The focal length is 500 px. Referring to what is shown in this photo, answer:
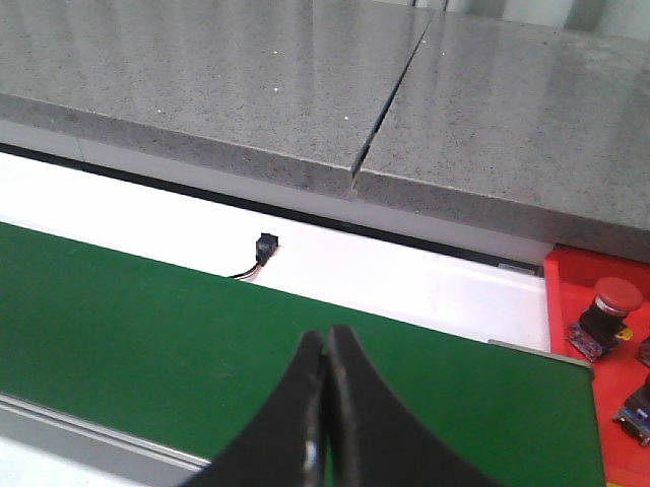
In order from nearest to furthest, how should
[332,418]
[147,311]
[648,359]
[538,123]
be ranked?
1. [332,418]
2. [147,311]
3. [648,359]
4. [538,123]

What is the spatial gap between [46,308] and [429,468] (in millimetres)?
406

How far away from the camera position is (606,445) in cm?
40.2

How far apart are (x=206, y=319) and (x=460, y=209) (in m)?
0.280

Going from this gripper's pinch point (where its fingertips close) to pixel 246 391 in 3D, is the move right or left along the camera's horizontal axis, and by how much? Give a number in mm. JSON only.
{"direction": "left", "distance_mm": 56}

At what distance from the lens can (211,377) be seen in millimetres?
356

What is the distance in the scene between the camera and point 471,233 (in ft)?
1.812

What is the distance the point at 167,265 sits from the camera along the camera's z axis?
437mm

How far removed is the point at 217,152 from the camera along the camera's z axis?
566mm

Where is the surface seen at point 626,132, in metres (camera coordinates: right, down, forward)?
(0.376, -0.123, 0.624)

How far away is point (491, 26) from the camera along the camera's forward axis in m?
0.920

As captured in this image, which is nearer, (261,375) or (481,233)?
(261,375)

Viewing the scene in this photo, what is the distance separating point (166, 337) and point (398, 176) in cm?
27.8

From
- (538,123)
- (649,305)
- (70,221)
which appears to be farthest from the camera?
(538,123)

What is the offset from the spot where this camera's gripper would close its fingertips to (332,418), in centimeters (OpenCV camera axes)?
(-0.1, 0.3, -2.2)

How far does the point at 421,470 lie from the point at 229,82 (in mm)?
665

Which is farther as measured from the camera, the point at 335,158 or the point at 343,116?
the point at 343,116

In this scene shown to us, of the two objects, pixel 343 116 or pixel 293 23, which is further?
pixel 293 23

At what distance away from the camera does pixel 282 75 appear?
0.699 meters

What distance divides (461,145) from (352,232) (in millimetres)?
160

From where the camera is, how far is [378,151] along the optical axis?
1.821 feet

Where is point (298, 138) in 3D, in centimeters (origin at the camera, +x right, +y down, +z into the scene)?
(-2.7, -10.6, 56.7)

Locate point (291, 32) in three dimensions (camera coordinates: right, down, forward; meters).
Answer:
(-0.049, -0.330, 0.832)

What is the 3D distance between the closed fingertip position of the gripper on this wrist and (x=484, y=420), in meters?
0.268

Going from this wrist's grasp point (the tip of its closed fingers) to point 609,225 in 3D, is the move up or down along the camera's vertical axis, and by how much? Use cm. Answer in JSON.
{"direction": "up", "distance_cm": 3.8}

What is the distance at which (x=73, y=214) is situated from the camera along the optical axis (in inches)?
23.29

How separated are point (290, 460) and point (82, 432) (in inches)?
12.74
